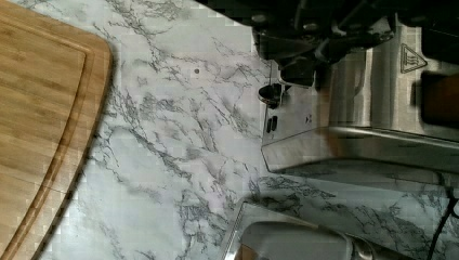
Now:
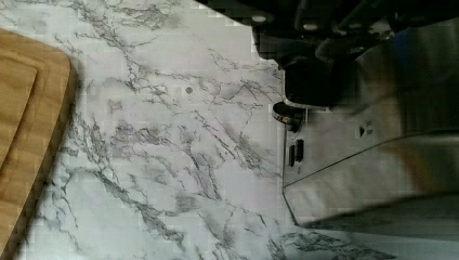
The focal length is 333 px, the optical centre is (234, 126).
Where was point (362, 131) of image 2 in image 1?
[307, 119]
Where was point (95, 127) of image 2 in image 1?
[128, 97]
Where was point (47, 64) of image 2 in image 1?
[92, 50]
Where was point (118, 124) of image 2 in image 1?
[145, 95]
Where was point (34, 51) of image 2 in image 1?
[82, 38]
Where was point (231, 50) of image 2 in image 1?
[229, 39]
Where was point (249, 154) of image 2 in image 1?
[239, 121]
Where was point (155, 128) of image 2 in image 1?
[172, 99]
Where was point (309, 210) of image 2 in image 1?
[276, 162]
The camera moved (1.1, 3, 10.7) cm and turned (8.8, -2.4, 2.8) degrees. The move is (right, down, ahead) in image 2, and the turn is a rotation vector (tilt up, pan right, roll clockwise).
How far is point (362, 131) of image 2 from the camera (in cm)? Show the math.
In image 1: (307, 119)
Lens distortion: small
With the camera's turn undone = (307, 119) rotated by (-8.8, 2.4, -2.8) degrees = (323, 167)
Parallax in x = 323 - 362 = -39 px
Pixels from centre = 323 - 234 = 89 px
Depth = (focal length * move right - pixels from centre * move ahead) / parallax = (333 * 1.1 - 89 * 10.7) / (-39) = (366.3 - 952.3) / (-39) = -586 / (-39) = 15.0 cm
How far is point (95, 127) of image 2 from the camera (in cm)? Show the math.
In image 1: (128, 97)
Lens distortion: small
With the camera's turn undone = (128, 97) rotated by (-8.8, 2.4, -2.8) degrees = (143, 153)
Parallax in x = 143 - 95 = 48 px
Pixels from centre = 143 - 234 = -91 px
Depth = (focal length * move right - pixels from centre * move ahead) / parallax = (333 * 1.1 - (-91) * 10.7) / 48 = (366.3 - (-973.7)) / 48 = 1340 / 48 = 27.9 cm
